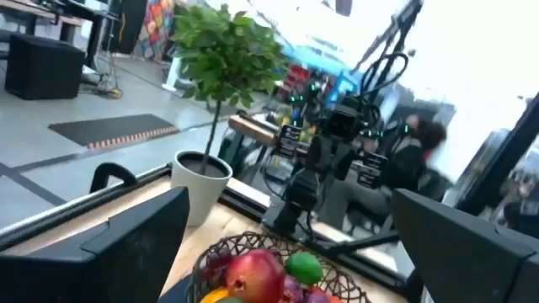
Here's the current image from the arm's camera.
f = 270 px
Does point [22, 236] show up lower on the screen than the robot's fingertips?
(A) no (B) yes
(B)
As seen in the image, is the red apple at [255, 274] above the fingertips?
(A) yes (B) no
(B)
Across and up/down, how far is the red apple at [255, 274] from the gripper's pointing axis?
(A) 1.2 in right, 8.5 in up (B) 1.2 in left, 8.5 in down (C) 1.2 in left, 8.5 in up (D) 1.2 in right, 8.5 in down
(B)
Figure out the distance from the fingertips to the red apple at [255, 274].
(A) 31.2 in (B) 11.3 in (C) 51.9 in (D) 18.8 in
(B)
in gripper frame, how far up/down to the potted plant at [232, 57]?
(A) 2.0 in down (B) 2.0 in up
(B)
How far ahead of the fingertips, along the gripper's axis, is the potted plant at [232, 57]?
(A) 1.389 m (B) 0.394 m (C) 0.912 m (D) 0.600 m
(B)
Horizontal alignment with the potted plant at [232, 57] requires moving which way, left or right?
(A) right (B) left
(B)
